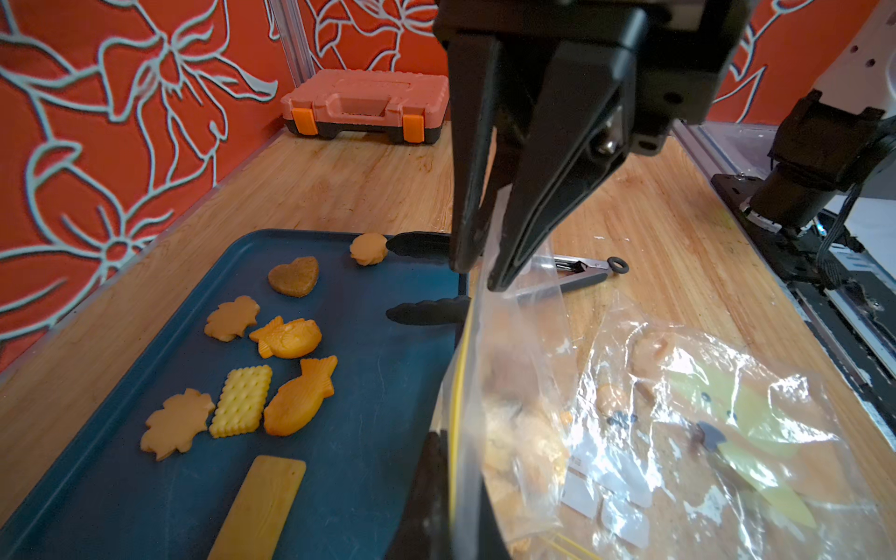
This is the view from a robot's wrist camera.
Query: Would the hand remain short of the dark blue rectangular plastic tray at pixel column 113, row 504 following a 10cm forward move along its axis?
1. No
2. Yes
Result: 1. No
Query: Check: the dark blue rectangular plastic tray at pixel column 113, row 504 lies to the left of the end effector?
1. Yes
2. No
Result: 1. Yes
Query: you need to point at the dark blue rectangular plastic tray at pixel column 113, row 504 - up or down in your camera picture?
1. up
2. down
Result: 2. down
